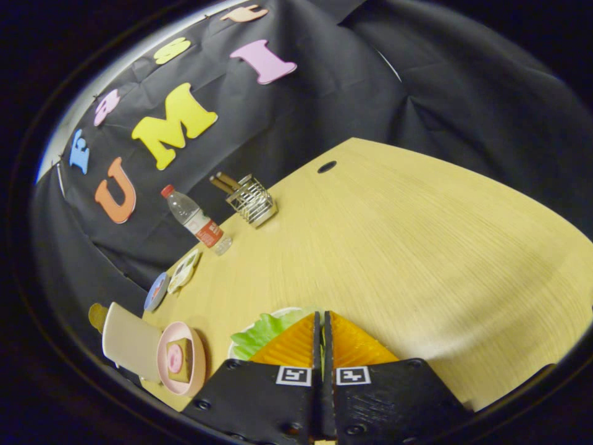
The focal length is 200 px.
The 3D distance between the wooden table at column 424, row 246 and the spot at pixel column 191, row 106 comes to 930 mm.
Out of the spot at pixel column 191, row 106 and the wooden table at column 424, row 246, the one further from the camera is the spot at pixel column 191, row 106.
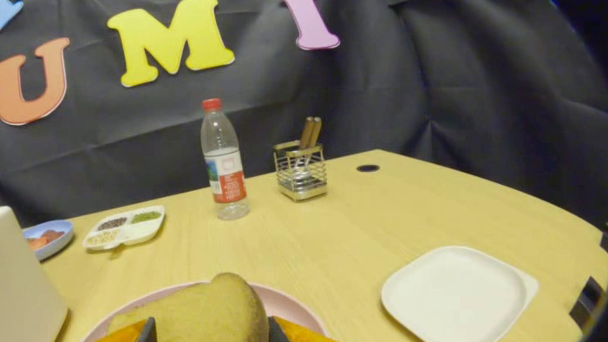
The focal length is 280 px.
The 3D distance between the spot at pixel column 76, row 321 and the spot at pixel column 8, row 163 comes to 754 mm.
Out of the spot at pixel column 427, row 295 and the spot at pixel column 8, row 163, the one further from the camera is the spot at pixel column 8, row 163.
